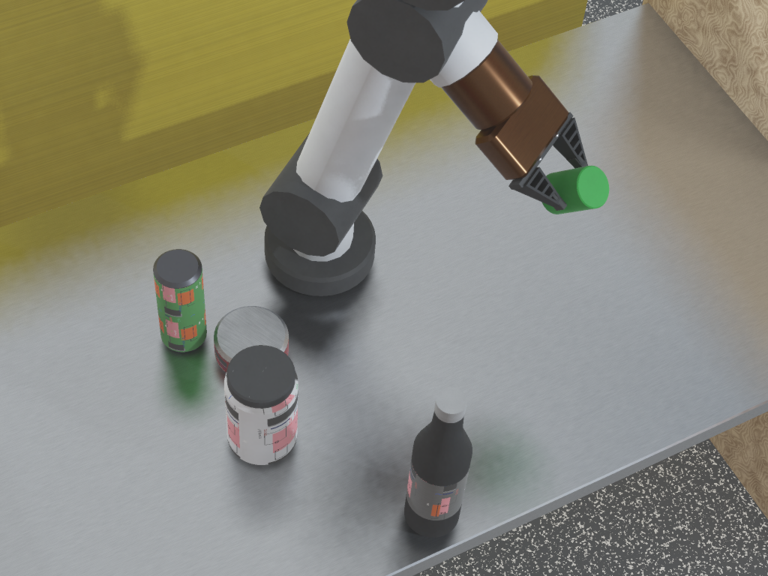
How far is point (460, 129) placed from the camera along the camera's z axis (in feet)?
6.35

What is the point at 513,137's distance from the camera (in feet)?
4.74

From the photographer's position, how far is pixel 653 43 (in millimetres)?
2047

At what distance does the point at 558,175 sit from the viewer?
1.50 meters

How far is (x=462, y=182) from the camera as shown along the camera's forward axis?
1.88 metres

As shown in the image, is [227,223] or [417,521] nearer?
[417,521]

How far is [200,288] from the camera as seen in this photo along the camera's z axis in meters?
1.63

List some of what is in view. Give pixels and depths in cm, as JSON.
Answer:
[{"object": "jar", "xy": [261, 404], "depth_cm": 152.6}, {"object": "bottle", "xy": [439, 468], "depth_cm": 147.3}]

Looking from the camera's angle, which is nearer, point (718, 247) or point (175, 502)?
point (175, 502)

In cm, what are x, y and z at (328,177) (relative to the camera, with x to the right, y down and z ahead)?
(-6.0, -12.0, 161.7)

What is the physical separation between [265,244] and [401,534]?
394 mm

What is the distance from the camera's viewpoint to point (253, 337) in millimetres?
1684

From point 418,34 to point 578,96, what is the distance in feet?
2.16

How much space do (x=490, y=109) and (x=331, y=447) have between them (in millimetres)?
442

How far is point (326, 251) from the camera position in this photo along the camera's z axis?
1693 millimetres

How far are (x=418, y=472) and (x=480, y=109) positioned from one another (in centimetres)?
36.9

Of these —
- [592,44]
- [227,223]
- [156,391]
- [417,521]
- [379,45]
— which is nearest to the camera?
[379,45]

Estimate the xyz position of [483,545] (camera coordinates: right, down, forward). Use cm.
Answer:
(15.1, 39.0, 225.4)
